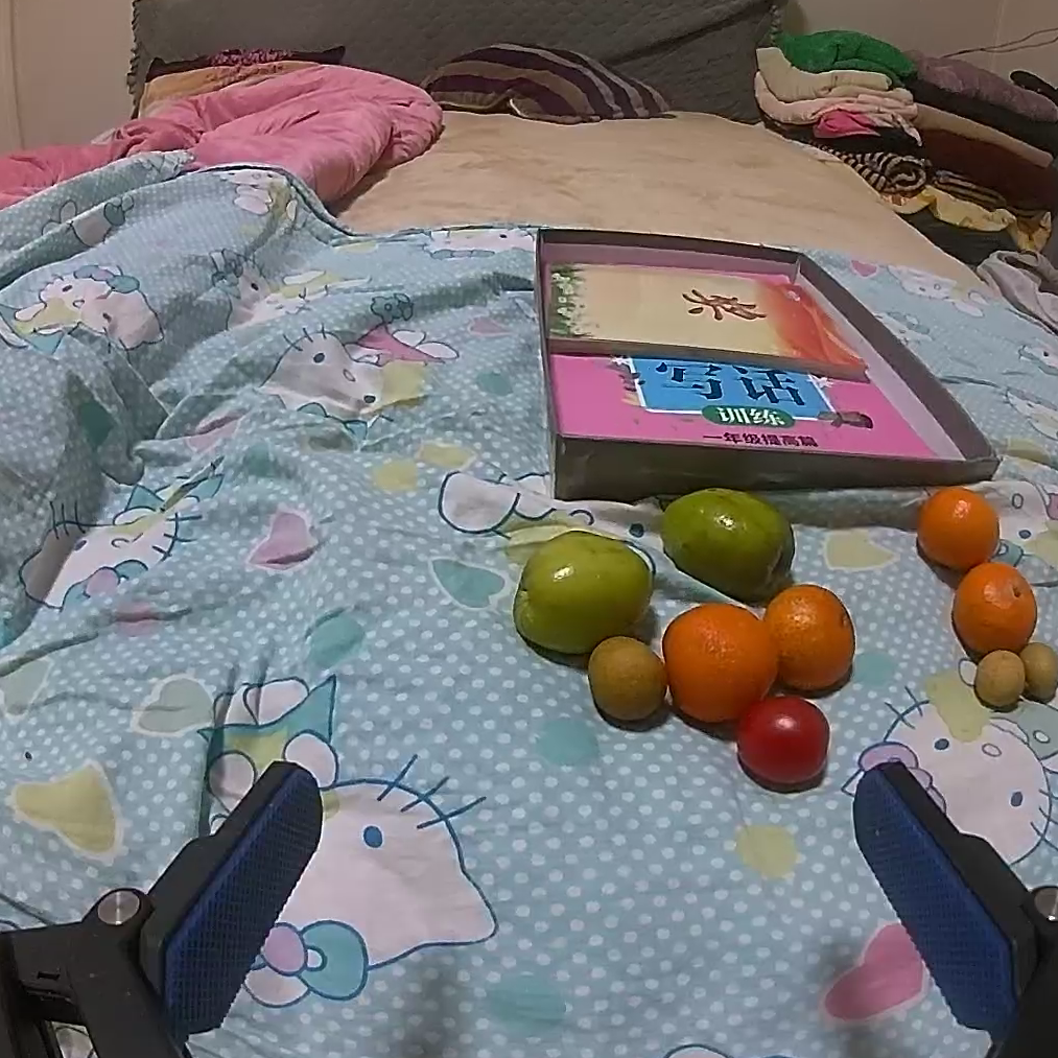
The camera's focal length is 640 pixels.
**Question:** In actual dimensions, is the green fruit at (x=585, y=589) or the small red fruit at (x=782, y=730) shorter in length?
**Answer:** small red fruit

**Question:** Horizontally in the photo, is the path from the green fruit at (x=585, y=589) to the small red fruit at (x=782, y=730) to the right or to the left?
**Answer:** right

